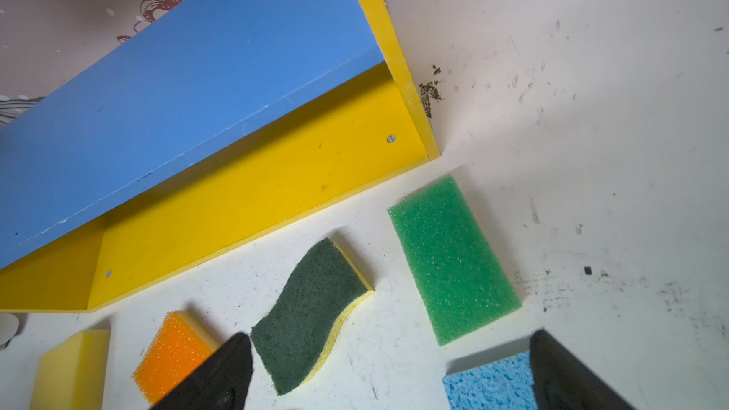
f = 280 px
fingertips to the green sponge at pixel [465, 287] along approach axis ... 99 millimetres
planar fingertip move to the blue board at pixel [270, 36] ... 87 millimetres left, 84 millimetres up
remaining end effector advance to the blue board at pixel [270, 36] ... 173 millimetres
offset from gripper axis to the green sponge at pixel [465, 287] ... 60 millimetres right, 79 millimetres down
